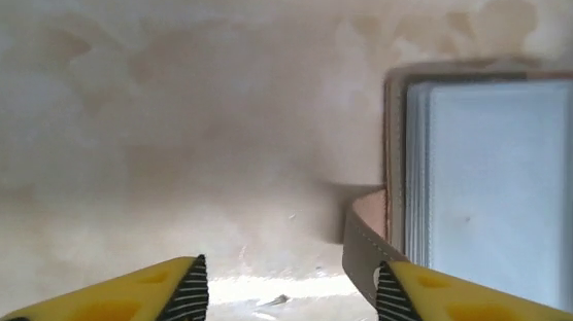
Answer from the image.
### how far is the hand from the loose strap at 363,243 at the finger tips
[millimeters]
33 millimeters.

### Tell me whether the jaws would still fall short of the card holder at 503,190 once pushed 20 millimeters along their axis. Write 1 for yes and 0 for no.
1

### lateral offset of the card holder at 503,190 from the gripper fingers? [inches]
Right by 3.0 inches.

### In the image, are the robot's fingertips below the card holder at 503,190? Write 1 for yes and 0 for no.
1.

